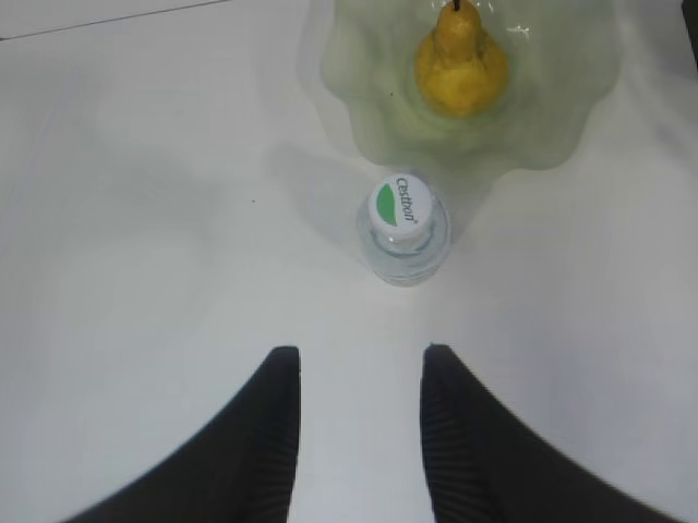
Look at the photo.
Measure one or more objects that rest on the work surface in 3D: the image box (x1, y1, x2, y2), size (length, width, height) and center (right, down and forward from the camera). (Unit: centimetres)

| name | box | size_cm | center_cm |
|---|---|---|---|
| clear plastic water bottle | [358, 174, 452, 287] | [5.2, 4.2, 17.6] | [3.7, -1.0, 34.8] |

